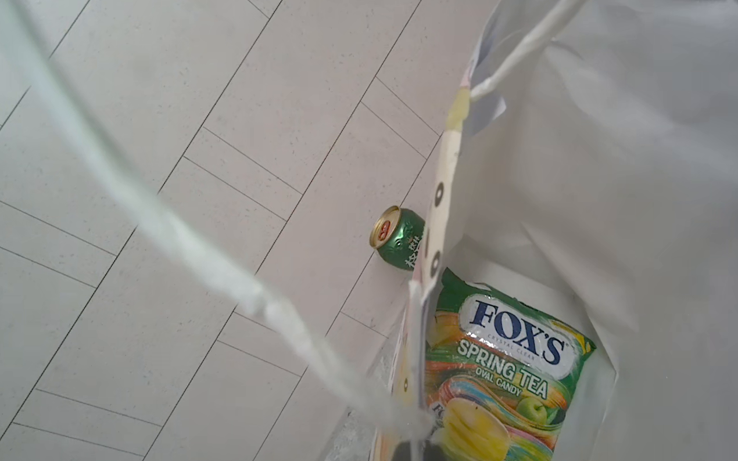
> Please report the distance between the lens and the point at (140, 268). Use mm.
Relative to the camera, the point at (140, 268) sits at a depth of 462 mm.
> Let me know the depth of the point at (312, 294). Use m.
The estimated depth of the point at (312, 294) from the camera is 0.530 m.
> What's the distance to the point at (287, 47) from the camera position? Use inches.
Measured from the camera, the point at (287, 47) is 18.8 in away.
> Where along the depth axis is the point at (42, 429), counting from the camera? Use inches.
The z-distance from the camera to the point at (42, 429) is 17.9 in.
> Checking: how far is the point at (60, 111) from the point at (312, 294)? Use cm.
The point at (312, 294) lies at a distance from the point at (60, 111) of about 31.3 cm.
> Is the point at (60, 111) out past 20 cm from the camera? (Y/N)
Y
